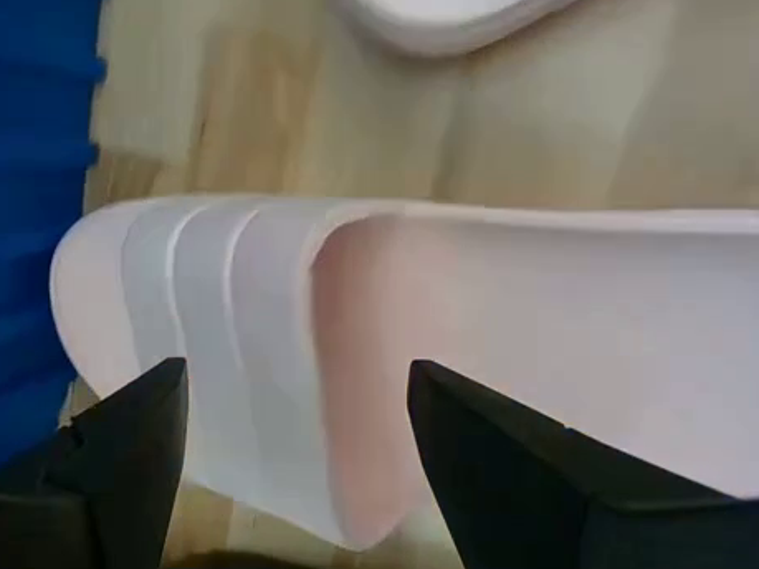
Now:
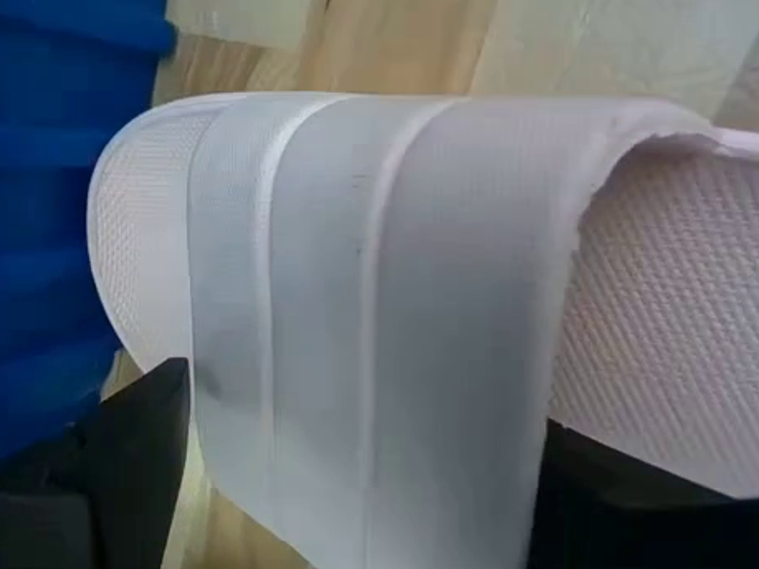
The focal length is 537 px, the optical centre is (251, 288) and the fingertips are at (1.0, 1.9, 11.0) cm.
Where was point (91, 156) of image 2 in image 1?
[41, 247]
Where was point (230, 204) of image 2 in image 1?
[149, 272]
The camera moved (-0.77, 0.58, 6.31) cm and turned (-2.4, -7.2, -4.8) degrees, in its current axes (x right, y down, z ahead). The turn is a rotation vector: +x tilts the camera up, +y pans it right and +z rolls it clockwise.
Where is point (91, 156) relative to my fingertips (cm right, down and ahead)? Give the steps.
In image 1: (41, 247)
Lens distortion: small
Without the rotation = (41, 247) rotated by (2.4, 7.2, 4.8) degrees = (120, 212)
Parallax in y = 212 - 156 = 56 px
Pixels from centre = 212 - 288 = -76 px
Depth = (focal length · move down - pixels from centre · move ahead) / parallax = (537 · 0.58 - (-76) · 6.31) / 56 = (311.46 - (-479.56)) / 56 = 791.02 / 56 = 14.1 cm
Right of the camera = (x - centre x) · depth / focal length = (91 - 251) · 14.1 / 537 = -4.2 cm
Down from the camera = (y - centre y) · depth / focal length = (156 - 288) · 14.1 / 537 = -3.5 cm
From the fingertips = (right, down, depth) - fingertips = (-4.2, -3.5, 14.1) - (1.0, 1.9, 11.0) = (-5.2, -5.4, 3.1) cm
Between the fingers? no
